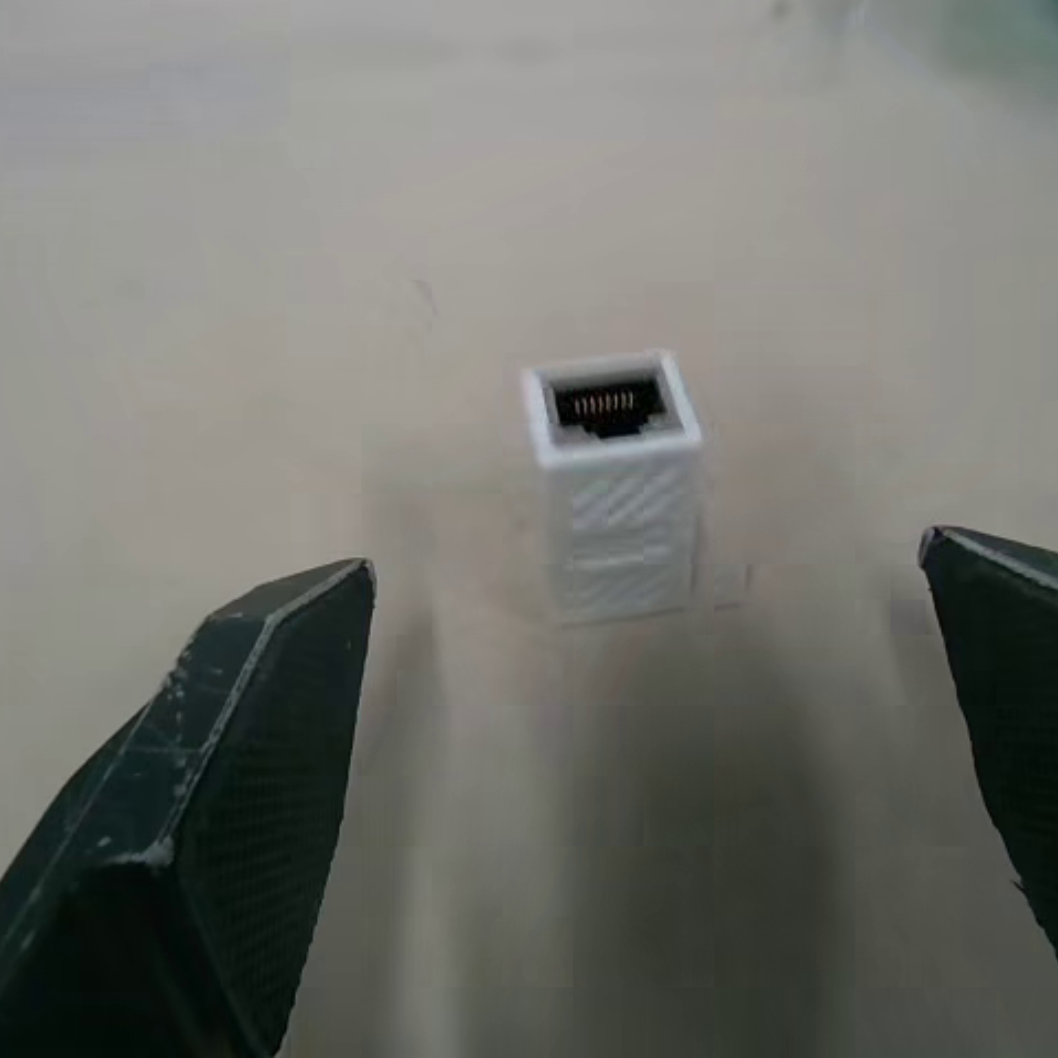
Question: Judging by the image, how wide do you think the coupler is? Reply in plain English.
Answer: The width of the coupler is 17 mm.

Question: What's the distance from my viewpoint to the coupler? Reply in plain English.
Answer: The estimated depth of the coupler from the camera is 97 mm.

